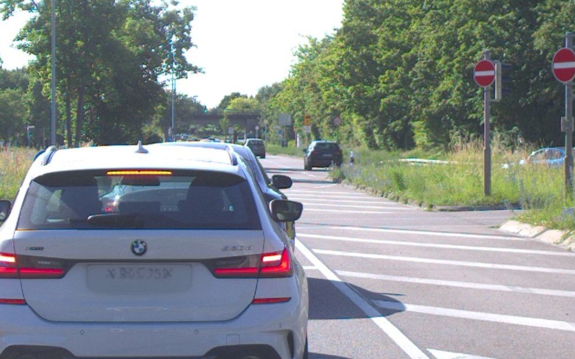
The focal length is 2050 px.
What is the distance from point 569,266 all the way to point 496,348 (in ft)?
33.4

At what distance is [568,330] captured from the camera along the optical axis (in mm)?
16484

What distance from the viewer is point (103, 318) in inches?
406

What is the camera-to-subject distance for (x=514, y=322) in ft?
56.0

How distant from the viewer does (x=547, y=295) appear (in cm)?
1998

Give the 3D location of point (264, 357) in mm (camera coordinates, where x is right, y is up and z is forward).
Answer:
(-117, -884, 10226)

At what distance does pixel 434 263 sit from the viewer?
82.8 feet

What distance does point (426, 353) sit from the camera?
14394 mm

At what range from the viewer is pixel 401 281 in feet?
71.5

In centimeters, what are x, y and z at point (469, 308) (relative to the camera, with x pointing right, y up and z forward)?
(163, -114, 1837)

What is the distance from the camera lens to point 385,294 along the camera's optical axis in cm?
1982

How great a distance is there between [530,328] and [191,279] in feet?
22.0

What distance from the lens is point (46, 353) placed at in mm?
10217

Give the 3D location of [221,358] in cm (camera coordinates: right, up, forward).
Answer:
(-33, -89, 1025)
